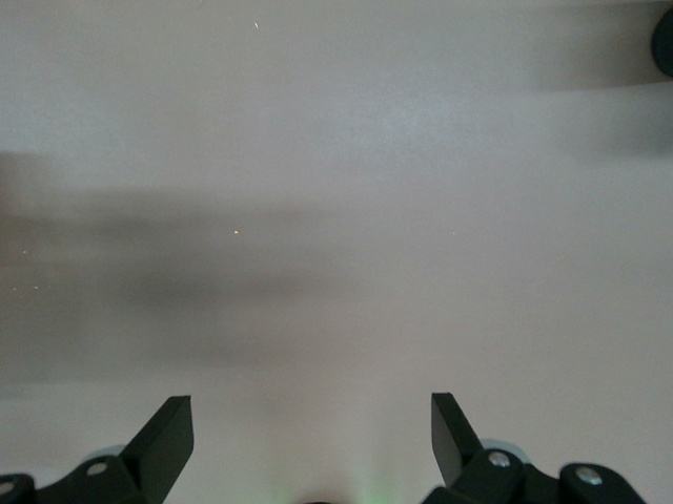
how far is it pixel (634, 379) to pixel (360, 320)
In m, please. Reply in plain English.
The distance of pixel (634, 379) from pixel (360, 320) is about 0.446m.
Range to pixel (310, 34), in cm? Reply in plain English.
Pixel (310, 34) is at a depth of 52.4cm.
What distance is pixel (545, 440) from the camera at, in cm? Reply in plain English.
The z-distance from the camera to pixel (545, 440) is 66.2cm.
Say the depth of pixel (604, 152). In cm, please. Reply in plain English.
In camera coordinates, pixel (604, 152) has a depth of 55.6cm.
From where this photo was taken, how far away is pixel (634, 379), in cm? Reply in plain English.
From the viewpoint of this photo, pixel (634, 379) is 63.5cm away.
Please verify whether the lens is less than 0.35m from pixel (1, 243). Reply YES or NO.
NO.
